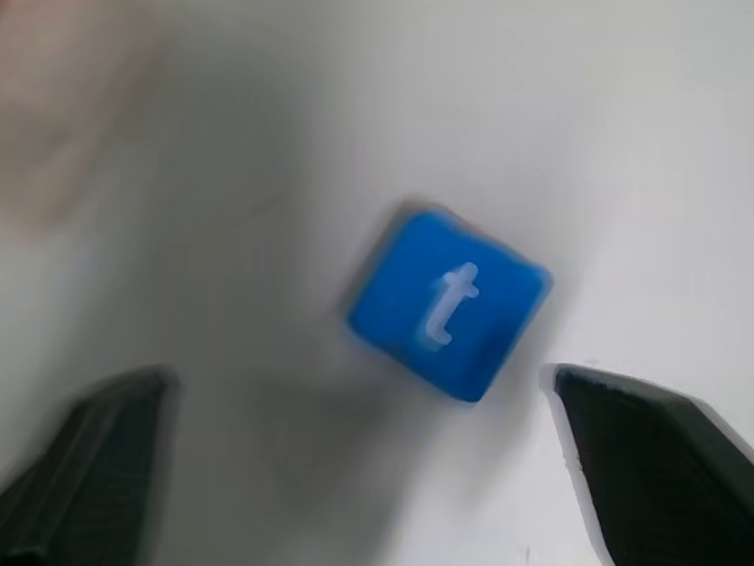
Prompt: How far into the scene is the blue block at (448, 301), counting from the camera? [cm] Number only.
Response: 12.1

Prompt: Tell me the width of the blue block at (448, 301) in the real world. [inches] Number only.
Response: 1.3

